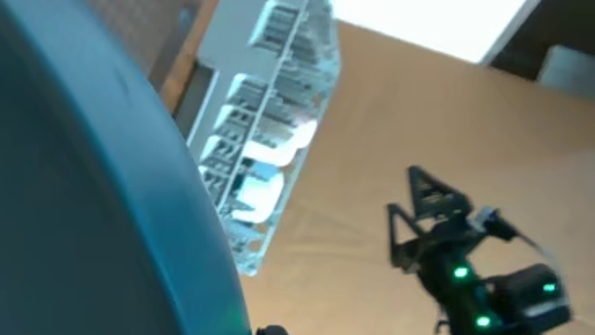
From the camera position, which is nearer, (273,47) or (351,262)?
(273,47)

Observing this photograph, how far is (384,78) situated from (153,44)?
0.77m

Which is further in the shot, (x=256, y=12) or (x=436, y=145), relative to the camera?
(x=436, y=145)

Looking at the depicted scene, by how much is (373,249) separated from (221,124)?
624 mm

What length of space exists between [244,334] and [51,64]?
0.151ft

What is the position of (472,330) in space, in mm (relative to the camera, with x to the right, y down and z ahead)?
(190, 181, 609)

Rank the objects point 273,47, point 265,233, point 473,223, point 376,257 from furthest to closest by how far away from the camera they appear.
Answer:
point 376,257 → point 265,233 → point 473,223 → point 273,47

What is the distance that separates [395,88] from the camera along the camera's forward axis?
1.20 meters

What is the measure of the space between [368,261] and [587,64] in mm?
613

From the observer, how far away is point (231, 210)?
92.7 centimetres

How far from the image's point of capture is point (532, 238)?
112.2 cm

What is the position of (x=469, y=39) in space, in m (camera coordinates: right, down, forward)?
(0.352, -0.266, 1.147)

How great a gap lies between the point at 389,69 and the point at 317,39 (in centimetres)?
30.3

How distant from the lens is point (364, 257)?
45.49 inches

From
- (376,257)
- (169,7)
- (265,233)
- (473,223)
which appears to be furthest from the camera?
(376,257)

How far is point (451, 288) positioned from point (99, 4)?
0.48 meters

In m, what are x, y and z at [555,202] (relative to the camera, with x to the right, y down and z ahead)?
(0.513, 0.070, 1.128)

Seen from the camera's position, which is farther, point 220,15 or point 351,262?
point 351,262

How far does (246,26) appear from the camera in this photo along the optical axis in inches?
25.02

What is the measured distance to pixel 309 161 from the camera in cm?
119.6

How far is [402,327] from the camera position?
1.12m

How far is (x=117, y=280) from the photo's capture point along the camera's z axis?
0.10m

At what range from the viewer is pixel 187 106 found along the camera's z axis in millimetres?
640
